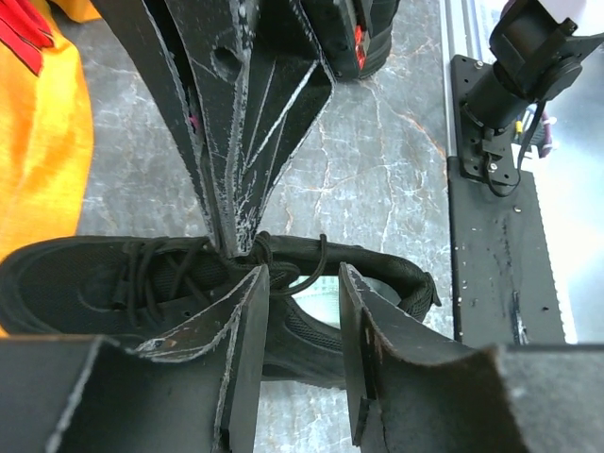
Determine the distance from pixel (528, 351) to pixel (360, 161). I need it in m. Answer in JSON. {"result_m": 0.369}
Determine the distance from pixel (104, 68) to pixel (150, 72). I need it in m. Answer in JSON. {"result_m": 0.321}
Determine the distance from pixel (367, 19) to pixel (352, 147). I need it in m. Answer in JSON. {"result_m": 0.269}
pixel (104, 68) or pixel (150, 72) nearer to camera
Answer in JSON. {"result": "pixel (150, 72)"}
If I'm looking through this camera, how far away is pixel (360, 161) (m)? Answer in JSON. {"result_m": 0.392}
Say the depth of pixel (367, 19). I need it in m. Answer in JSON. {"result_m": 0.130}
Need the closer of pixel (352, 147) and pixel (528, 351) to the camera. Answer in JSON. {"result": "pixel (528, 351)"}
